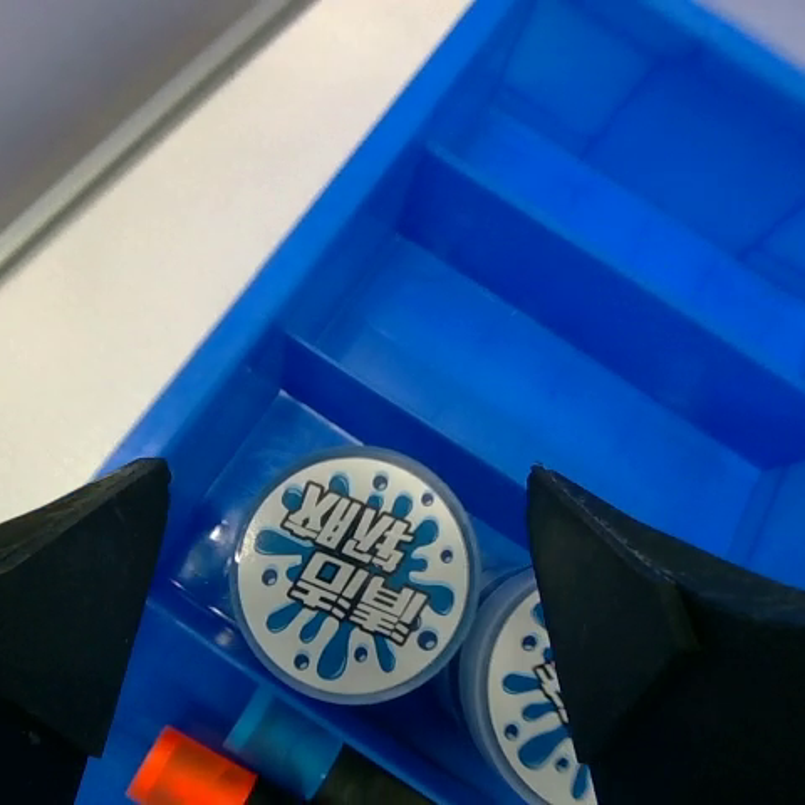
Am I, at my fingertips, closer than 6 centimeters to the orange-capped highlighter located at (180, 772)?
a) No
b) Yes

a

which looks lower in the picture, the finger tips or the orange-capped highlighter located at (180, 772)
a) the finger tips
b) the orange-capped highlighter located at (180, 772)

b

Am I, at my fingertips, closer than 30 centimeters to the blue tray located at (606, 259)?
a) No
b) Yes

b

